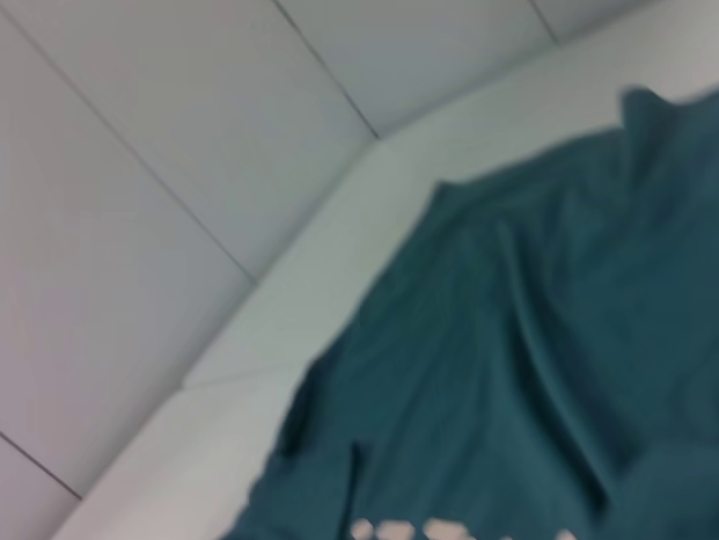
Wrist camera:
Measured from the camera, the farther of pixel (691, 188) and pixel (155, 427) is pixel (155, 427).
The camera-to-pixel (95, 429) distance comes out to 917 mm.
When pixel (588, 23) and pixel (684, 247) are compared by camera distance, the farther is pixel (588, 23).
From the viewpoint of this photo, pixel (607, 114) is 695 mm away.
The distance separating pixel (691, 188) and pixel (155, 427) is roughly 668 mm.
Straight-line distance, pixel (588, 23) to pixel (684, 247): 587 mm.
